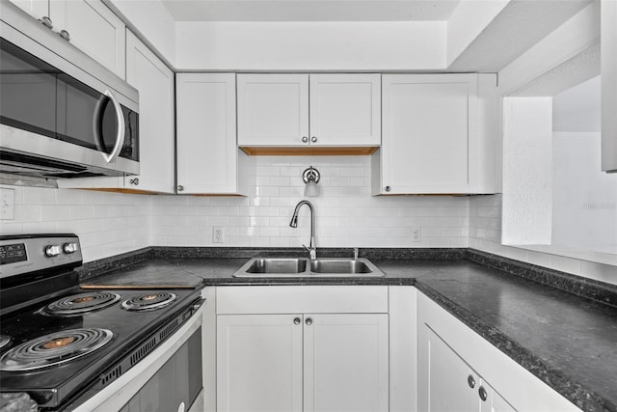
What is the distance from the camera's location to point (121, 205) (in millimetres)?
2047

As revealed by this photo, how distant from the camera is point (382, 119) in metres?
2.04

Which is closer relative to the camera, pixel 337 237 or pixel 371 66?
pixel 371 66

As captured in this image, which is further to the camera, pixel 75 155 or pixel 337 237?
pixel 337 237

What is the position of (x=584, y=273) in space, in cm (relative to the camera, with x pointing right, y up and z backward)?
(113, -28, -137)

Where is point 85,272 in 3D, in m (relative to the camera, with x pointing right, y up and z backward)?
(-1.12, -0.33, -1.68)

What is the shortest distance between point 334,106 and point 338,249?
96 centimetres

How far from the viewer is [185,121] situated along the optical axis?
6.74ft

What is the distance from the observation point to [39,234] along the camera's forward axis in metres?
1.36

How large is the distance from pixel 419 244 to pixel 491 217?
0.49 m

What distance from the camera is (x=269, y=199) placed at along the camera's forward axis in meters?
2.36

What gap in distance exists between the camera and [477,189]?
6.65 feet

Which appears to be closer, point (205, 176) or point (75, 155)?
point (75, 155)

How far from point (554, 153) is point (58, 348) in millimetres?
4248

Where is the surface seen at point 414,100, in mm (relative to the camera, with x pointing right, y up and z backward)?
(641, 638, -2035)

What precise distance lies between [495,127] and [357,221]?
1028 millimetres

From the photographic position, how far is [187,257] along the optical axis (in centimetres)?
235

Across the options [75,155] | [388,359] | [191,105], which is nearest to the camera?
[75,155]

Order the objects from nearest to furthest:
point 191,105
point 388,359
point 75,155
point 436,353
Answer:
point 75,155
point 436,353
point 388,359
point 191,105

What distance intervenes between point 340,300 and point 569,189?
297 cm

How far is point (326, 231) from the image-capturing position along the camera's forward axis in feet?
7.75

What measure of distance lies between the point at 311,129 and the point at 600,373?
1664mm

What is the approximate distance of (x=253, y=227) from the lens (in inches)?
93.1
